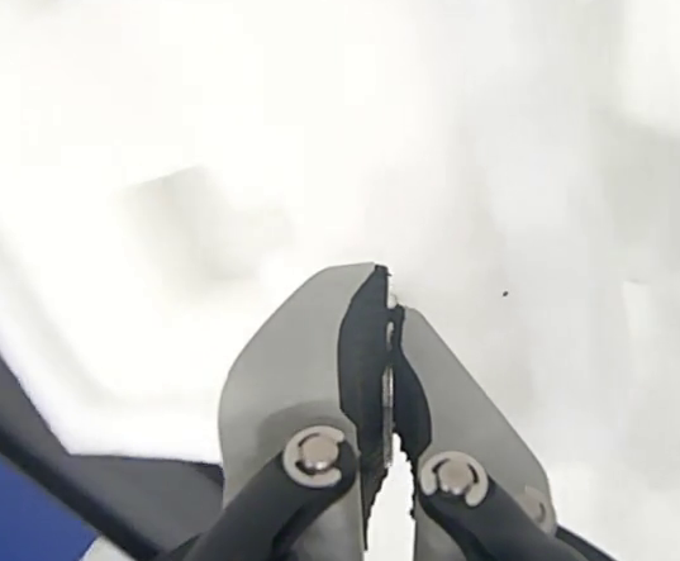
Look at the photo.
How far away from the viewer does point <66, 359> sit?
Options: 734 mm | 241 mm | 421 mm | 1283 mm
241 mm
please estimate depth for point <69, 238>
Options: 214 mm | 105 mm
214 mm
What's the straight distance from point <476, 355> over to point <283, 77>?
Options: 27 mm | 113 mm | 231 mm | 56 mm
113 mm
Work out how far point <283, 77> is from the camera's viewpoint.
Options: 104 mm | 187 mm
187 mm
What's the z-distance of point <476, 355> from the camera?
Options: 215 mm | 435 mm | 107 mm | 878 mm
215 mm
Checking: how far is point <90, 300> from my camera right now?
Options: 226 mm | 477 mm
226 mm
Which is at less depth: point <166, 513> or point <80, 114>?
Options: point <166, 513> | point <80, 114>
point <80, 114>
